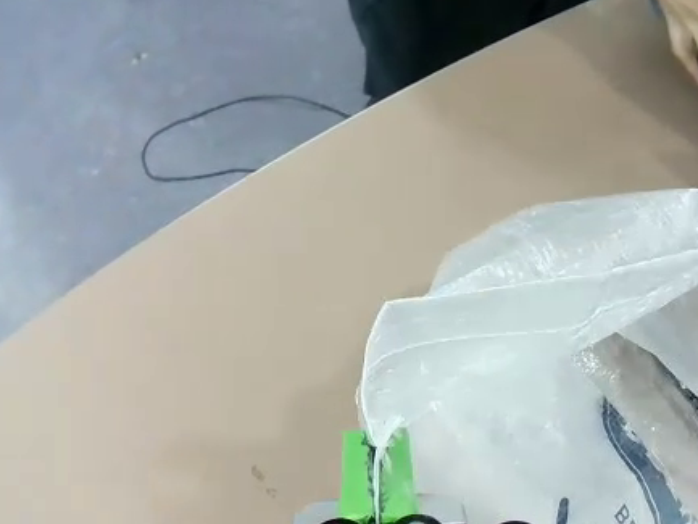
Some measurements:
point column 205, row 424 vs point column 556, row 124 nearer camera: Point column 205, row 424.
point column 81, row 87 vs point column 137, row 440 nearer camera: Point column 137, row 440.
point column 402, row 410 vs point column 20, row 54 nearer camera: Point column 402, row 410.
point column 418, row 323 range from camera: 15.9 cm.
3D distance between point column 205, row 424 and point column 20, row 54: 180.3 cm.
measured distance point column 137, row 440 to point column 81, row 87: 151.0 cm.
